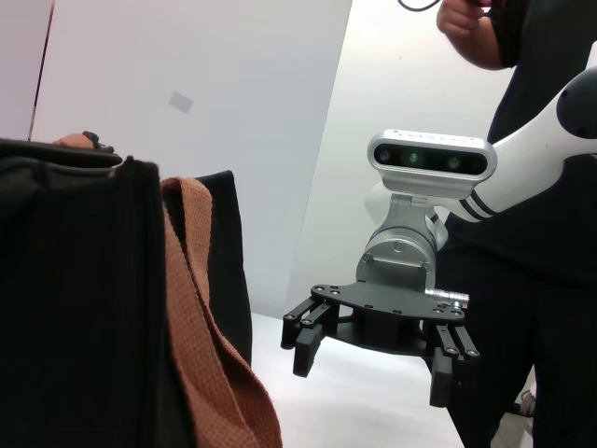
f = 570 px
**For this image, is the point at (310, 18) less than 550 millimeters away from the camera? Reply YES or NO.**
NO

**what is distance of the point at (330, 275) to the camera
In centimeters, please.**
174.9 centimeters

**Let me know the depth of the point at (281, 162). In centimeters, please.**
79.3 centimeters

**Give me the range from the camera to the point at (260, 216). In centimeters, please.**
80.4 centimeters

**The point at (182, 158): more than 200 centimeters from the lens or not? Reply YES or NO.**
NO

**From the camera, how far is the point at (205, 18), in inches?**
30.4 inches

